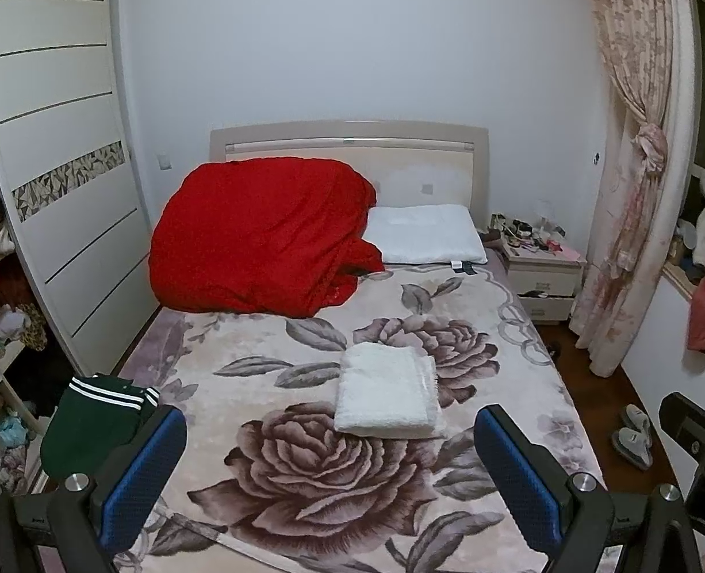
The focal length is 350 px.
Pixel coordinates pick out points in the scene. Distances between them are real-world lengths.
Please estimate how far the point at (244, 6) lies from the point at (343, 458). No need to be exact. approx. 196 centimeters
Estimate depth: the green striped garment at (90, 426). No need to be exact. approx. 65 centimeters
Could you work out the distance between the point at (523, 427) and the green striped garment at (90, 426)? No need to be exact. approx. 112 centimeters
The folded white fluffy garment at (387, 398) — depth? No need to be exact. approx. 81 centimeters
Does the point at (510, 336) lie farther from the camera than the point at (343, 458)? (yes/no) yes
What is the distance between the camera and the rose-patterned bed blanket at (326, 489)? No need to be exact. approx. 68 centimeters
So how far away from us is the point at (157, 194) in this picture? No need to be exact. approx. 183 centimeters
